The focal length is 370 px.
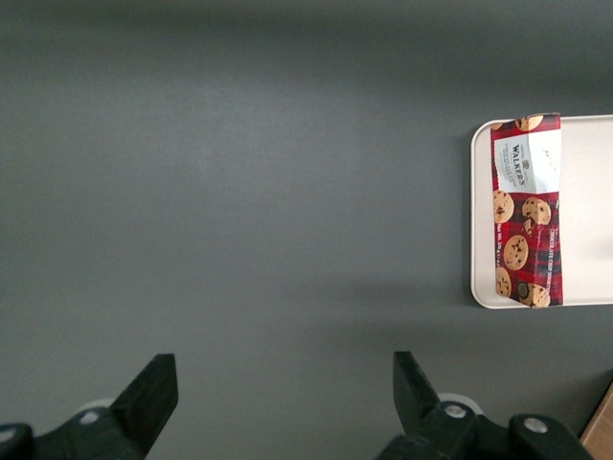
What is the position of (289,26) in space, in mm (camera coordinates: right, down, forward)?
(-27, -288, 509)

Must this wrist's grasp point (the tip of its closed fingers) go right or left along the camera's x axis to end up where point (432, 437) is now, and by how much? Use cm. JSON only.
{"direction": "right", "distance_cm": 4.2}

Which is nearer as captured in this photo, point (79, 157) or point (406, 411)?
point (406, 411)

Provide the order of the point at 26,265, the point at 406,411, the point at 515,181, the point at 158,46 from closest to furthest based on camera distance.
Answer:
the point at 406,411
the point at 515,181
the point at 158,46
the point at 26,265

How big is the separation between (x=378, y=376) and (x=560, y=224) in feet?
1.134

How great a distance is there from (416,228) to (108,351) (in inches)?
19.58

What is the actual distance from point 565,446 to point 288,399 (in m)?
0.528

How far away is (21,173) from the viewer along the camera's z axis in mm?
536

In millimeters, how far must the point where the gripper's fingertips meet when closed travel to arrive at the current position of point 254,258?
387

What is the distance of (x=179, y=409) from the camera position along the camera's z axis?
571 millimetres

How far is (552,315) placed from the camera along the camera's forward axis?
548mm

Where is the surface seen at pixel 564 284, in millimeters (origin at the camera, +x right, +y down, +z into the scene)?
(375, 72, 541)

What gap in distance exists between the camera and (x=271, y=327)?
55.5cm

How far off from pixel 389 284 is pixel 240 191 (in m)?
0.255

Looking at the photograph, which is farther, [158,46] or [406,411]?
[158,46]

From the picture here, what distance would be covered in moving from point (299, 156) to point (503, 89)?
299 millimetres

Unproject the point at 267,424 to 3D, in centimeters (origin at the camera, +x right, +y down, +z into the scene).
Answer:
(-6.4, 29.2, 57.2)

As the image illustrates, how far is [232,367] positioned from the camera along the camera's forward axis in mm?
562

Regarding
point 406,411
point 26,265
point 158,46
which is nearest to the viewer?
point 406,411

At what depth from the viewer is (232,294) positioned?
550 millimetres

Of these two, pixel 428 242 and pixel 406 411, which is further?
pixel 428 242

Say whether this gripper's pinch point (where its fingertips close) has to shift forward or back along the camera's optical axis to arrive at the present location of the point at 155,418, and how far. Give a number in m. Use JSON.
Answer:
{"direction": "back", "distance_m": 0.035}

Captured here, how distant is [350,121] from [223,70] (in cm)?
19.0

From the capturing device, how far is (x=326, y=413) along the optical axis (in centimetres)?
56.8

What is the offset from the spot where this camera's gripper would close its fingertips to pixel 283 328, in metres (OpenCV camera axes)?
(-0.026, 0.087, 0.391)

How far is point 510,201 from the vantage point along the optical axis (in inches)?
19.49

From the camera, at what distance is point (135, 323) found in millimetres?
558
